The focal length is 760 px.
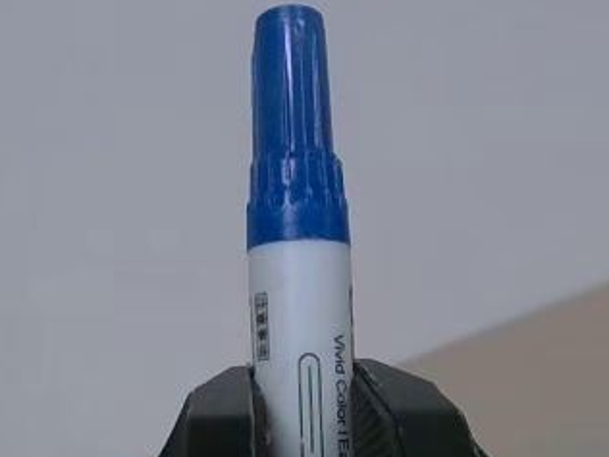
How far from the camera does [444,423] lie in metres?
0.075

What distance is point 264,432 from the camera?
89 mm

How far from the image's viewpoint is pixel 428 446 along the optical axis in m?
0.071

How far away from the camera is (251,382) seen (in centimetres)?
9.1

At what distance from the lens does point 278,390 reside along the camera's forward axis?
0.302 feet

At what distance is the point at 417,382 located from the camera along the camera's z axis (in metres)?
0.085

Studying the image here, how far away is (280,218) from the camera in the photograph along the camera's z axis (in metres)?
0.098

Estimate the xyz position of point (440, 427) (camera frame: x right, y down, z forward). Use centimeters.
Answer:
(1.3, 2.0, 7.4)

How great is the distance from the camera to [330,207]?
0.323 ft

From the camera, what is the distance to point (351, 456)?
0.090 metres

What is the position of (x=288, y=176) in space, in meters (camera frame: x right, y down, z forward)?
(-0.002, -0.006, 0.099)
